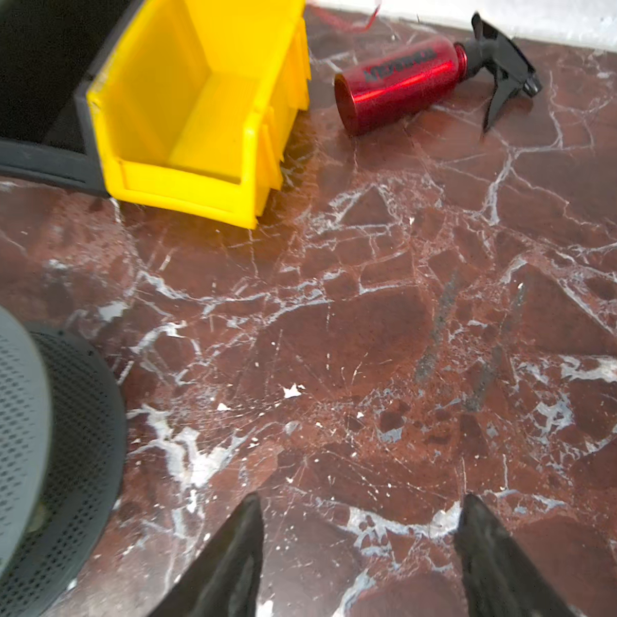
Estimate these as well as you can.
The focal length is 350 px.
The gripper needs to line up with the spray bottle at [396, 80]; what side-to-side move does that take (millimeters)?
right: 38
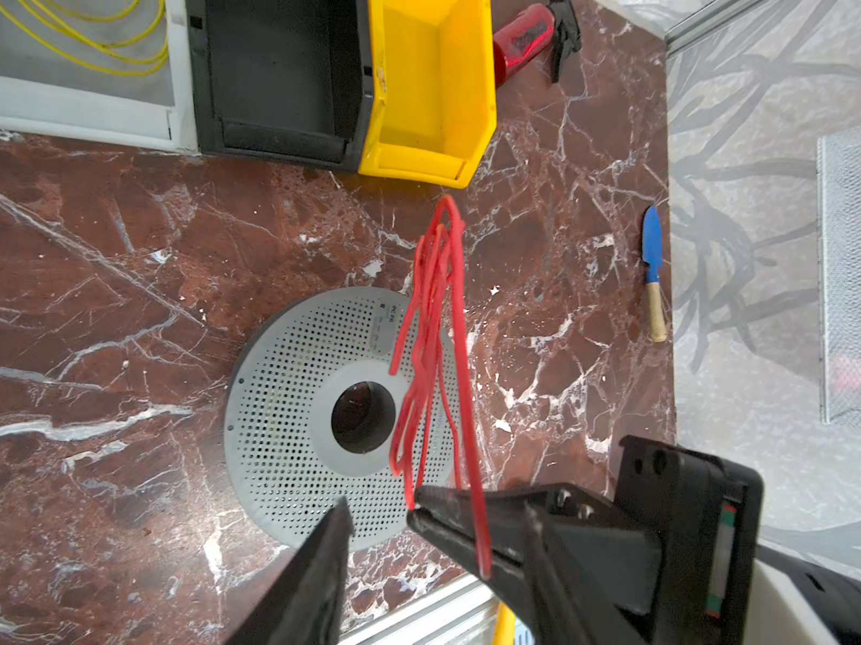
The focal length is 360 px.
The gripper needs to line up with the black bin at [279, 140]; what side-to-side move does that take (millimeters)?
left: 119
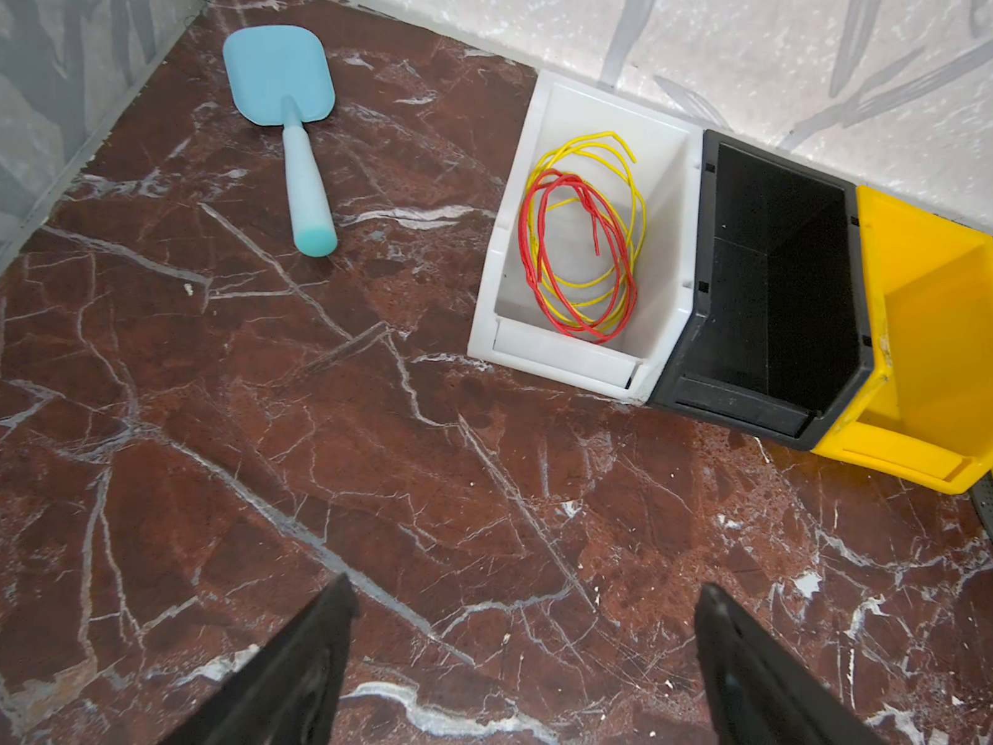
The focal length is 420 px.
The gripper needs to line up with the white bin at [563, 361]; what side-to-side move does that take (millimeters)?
right: 29
